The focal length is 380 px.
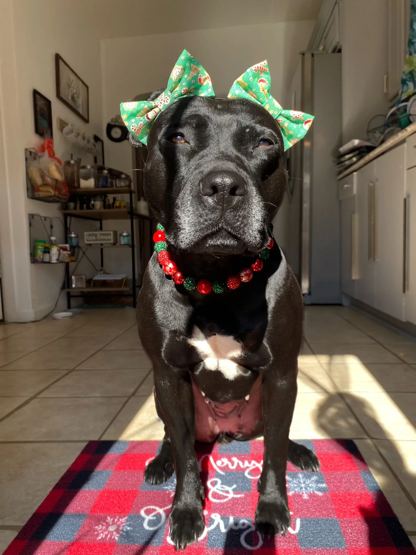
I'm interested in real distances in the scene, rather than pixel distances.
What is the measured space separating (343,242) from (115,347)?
2488 mm

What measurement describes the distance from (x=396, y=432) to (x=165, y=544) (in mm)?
887

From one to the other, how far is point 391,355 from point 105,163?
4539 millimetres

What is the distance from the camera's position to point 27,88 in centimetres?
342

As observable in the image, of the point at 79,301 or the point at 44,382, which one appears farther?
the point at 79,301

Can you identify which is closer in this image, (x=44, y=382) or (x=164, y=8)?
(x=44, y=382)

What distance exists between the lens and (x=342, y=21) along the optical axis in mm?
3713

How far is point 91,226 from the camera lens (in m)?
4.91

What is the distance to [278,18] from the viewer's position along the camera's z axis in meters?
5.18

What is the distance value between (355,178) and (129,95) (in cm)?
362

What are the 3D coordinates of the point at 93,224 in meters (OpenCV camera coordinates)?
(-1.49, -0.69, 4.94)

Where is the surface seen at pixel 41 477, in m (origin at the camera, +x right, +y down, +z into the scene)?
(-0.49, 0.59, 1.12)

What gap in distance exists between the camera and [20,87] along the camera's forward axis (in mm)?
3307

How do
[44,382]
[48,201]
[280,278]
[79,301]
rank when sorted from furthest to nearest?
[79,301] → [48,201] → [44,382] → [280,278]

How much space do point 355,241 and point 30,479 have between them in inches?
122

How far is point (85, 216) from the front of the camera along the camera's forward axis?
4.50 m

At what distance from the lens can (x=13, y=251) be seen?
339 centimetres

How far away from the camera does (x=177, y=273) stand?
93cm

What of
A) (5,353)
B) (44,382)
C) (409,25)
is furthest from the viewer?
(409,25)

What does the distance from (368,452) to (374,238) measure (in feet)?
7.03

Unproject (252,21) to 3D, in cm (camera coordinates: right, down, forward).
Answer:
(62, -355, 528)

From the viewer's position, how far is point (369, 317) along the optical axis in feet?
10.8

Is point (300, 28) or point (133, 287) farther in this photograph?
point (300, 28)
